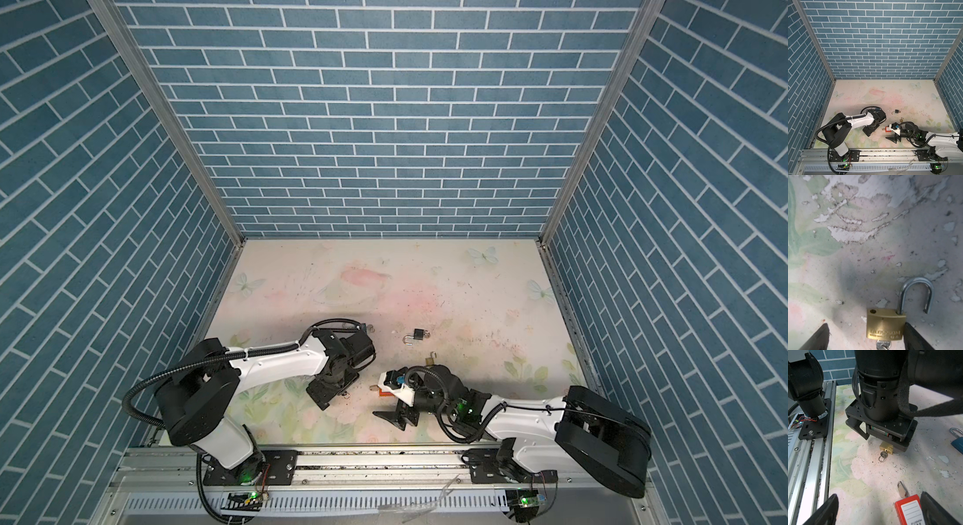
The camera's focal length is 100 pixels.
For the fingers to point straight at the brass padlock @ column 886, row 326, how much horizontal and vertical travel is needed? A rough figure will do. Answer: 0.02 meters right / 0.01 meters up
